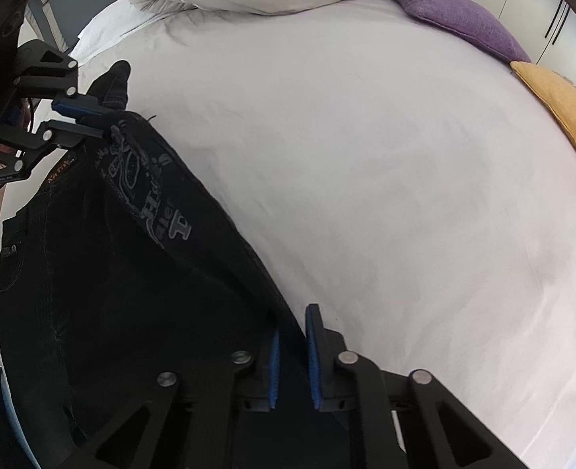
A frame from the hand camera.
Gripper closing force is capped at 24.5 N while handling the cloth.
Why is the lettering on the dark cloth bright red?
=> The lettering isn't red; it's a pale greyish colour.
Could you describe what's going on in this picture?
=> A dark piece of fabric with pale lettering lies across a white, sheet-like surface, with a black robotic gripper reaching in at the upper left near a raised part of the cloth. More dark mechanical fingers show along the bottom edge, and parts of purple and orange-yellow items are visible at the upper right.
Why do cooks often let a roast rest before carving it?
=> Resting helps the meat hold on to its juices when it's sliced.
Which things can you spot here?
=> Black fabric, white surface, dark gripper parts, purple item, orange-yellow item
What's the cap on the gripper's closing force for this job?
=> 24.5 N
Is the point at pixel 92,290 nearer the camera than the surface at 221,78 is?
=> Yes.
